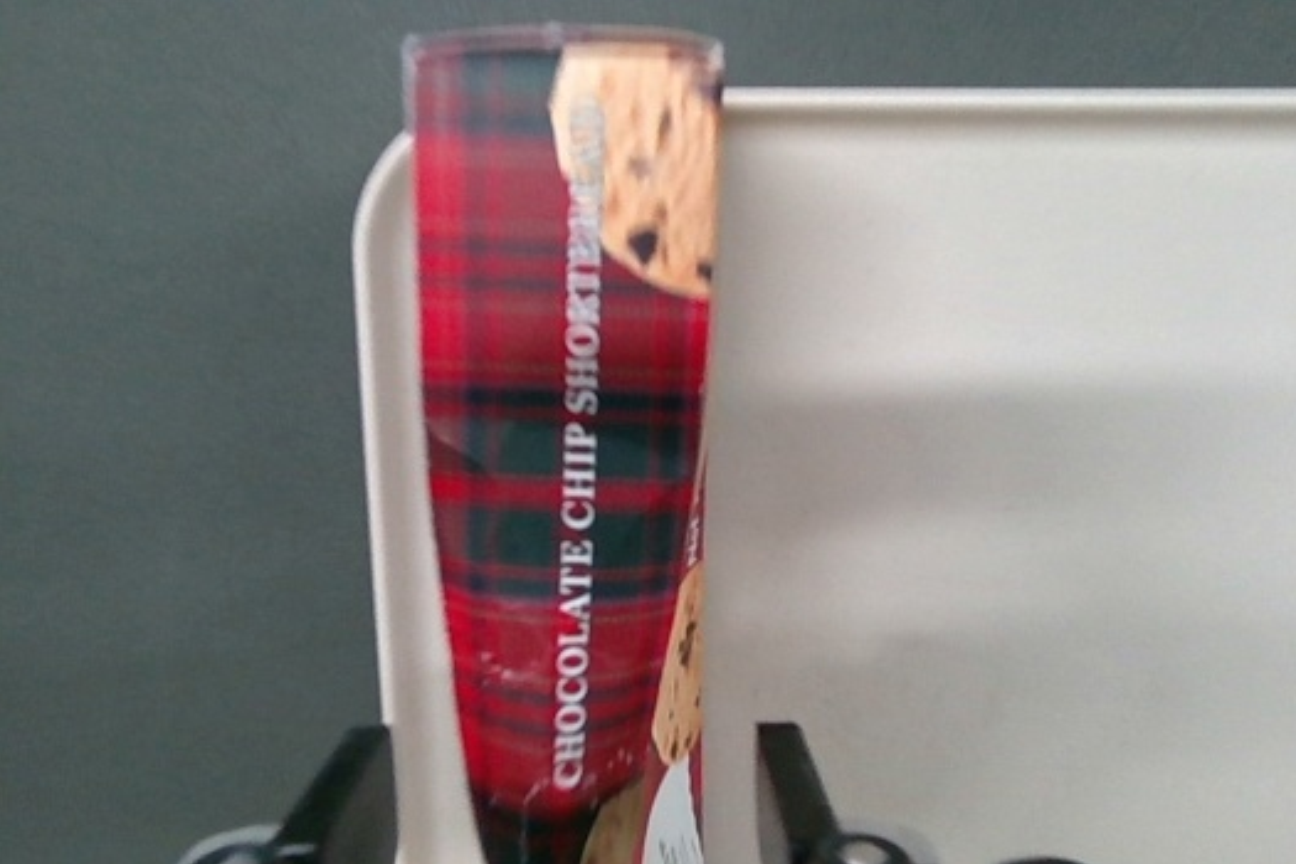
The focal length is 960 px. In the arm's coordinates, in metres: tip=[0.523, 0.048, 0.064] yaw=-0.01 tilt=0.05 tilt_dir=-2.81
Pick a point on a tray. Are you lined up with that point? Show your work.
Tray: pixel (1065, 512)
Spot straight below the gripper: (565, 751)
Gap right in the image ≈ 0.093 m
Gap up in the image ≈ 0.035 m
Image right, in the arm's axes = (cos(yaw), sin(yaw)) = (cos(-0.01), sin(-0.01)) = (1.000, -0.010)
Image up, in the arm's axes = (-sin(yaw), cos(yaw)) = (0.010, 1.000)
Move = gap right × image right + gap up × image up = 0.093 × (1.000, -0.010) + 0.035 × (0.010, 1.000) = (0.093, 0.034) m
Target = tip + move = (0.523, 0.048) + (0.093, 0.034) = (0.616, 0.082) m
Distance to move = √(0.093² + 0.034²) = 0.099 m
Lined up (within 0.02 m)? 0.099 ≥ 0.02, so no
